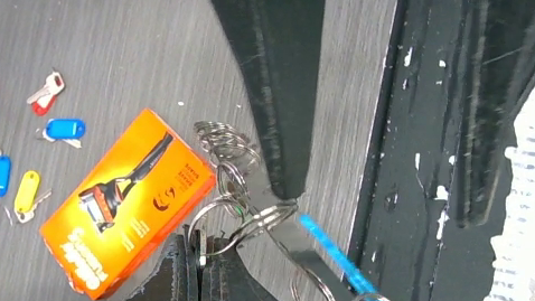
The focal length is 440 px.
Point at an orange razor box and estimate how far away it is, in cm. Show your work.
Pixel: (150, 179)
Opposite edges: (64, 270), (184, 142)
Apparent span = sqrt((184 - 64)^2 + (270 - 142)^2) = 175 px
Physical span: about 18.0 cm
Distance = focal length * physical span / apparent span = 440 * 18.0 / 175 = 45.3 cm
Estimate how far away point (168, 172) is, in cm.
42.4
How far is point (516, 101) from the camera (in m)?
0.090
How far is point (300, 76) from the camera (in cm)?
12.7
